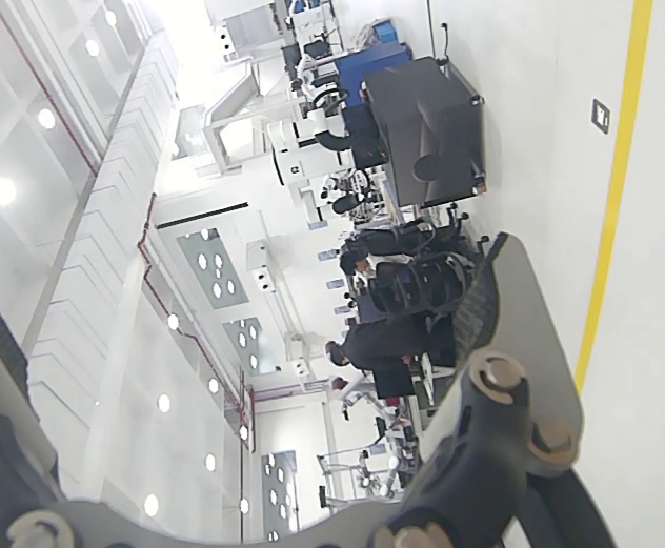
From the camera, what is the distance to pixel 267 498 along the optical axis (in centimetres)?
810.9

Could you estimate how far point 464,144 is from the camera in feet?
10.608

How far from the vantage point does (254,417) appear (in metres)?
8.523

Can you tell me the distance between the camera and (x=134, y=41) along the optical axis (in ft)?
22.444

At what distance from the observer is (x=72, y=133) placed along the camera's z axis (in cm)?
584.1
